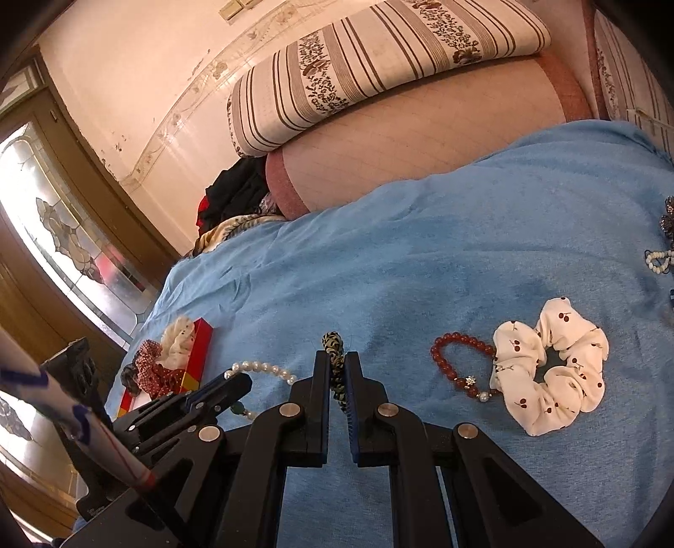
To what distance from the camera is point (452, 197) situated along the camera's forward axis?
321mm

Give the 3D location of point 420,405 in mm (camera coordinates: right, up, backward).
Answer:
(65, -85, -173)

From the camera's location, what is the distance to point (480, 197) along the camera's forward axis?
0.943ft

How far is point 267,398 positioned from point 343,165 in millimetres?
452

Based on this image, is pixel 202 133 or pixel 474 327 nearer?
pixel 474 327

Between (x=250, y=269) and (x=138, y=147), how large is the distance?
105.1 centimetres

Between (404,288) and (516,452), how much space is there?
18.1cm

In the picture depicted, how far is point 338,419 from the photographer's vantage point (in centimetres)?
18.6

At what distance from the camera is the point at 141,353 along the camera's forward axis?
13.99 inches

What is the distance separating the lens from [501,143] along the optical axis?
348mm

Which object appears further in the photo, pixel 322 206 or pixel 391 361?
pixel 322 206

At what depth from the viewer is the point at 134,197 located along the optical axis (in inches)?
38.59

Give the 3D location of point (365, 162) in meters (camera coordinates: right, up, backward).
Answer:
(0.065, 0.258, -0.469)

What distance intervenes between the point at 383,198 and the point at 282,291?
236 millimetres

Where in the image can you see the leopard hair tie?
(334, 357)

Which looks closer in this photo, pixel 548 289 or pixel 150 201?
pixel 548 289

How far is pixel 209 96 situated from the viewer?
0.646 metres

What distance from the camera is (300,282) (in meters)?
0.364
